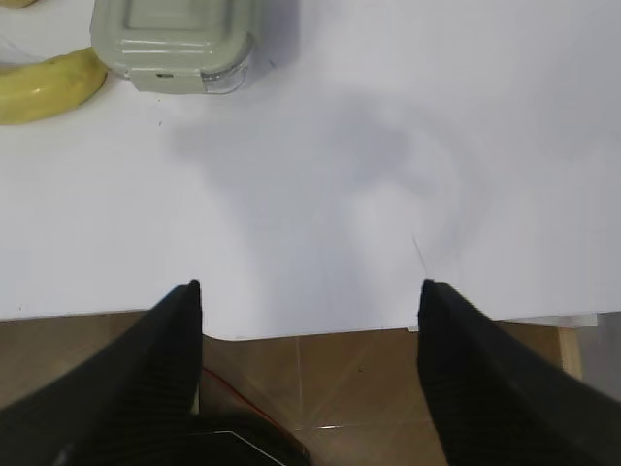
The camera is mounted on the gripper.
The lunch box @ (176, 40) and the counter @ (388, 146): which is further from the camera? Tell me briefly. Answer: Probably the counter.
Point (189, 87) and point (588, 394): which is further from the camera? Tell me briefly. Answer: Probably point (189, 87).
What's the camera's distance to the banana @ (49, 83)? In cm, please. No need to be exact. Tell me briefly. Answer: Somewhere near 32 cm.
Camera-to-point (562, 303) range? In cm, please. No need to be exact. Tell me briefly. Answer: About 32 cm.
